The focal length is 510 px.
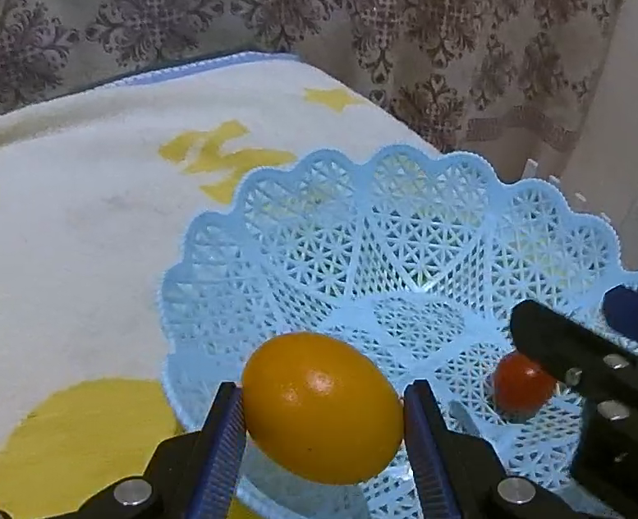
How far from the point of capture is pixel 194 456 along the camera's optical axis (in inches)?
3.43

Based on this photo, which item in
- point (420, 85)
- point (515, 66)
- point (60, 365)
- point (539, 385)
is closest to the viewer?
point (539, 385)

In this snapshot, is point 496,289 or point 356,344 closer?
point 356,344

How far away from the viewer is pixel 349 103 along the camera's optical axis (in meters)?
0.40

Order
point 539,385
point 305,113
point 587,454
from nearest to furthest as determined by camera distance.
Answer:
point 587,454 → point 539,385 → point 305,113

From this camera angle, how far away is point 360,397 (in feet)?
0.37

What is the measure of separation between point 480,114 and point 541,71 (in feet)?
0.57

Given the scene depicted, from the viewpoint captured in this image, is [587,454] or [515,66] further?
[515,66]

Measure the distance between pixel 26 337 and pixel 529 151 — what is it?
0.99 meters

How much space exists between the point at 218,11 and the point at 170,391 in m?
0.47

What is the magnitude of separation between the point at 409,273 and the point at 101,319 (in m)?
0.16

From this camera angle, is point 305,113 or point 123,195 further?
point 305,113

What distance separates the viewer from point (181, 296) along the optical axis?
0.618ft

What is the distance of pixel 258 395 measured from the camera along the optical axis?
0.11 m

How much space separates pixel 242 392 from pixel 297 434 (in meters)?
0.02

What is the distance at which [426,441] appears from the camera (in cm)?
9.4

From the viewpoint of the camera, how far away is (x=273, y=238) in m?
0.24

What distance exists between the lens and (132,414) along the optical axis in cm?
20.5

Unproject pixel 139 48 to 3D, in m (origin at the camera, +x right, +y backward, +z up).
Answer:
(-0.190, -0.478, 0.223)

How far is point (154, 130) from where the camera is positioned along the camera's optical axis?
348mm

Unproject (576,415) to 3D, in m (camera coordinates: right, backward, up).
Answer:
(0.113, -0.196, -0.068)

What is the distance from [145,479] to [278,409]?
38mm

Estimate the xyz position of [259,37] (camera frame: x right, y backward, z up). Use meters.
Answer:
(-0.068, -0.538, 0.254)
